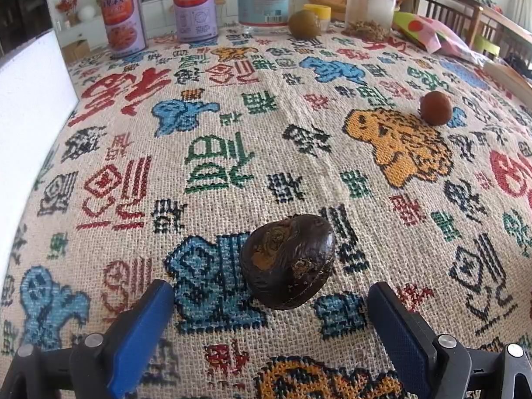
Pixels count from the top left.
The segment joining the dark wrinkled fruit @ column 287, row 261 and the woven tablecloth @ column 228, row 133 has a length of 124 millimetres.
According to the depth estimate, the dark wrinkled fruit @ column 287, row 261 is 98 millimetres from the camera.
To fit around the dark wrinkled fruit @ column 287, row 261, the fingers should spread 38 millimetres.
